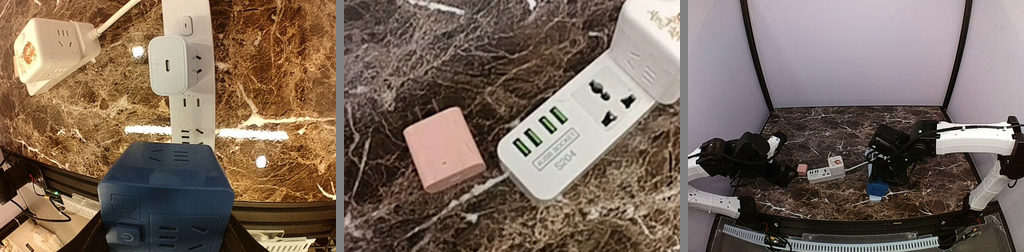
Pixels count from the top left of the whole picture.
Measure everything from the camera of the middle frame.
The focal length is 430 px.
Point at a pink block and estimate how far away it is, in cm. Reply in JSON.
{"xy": [445, 149], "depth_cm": 26.5}
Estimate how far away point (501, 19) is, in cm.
32.3
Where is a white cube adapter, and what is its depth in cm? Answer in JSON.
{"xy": [675, 34], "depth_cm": 22.4}
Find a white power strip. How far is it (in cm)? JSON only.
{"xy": [572, 135], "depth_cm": 26.8}
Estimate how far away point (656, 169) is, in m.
0.30
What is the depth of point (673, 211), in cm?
28.9
